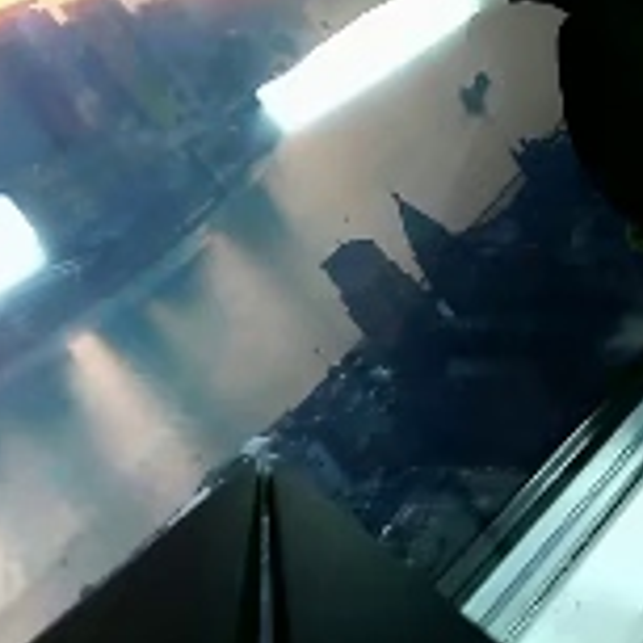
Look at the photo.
what depth is the spot at (292, 18) at

approximately 33.6 inches

Which has more distance from the camera: the spot at (527, 266) or the spot at (102, 443)?

the spot at (527, 266)

For the spot at (39, 111) and the spot at (392, 208), which is farther from the camera?

the spot at (392, 208)

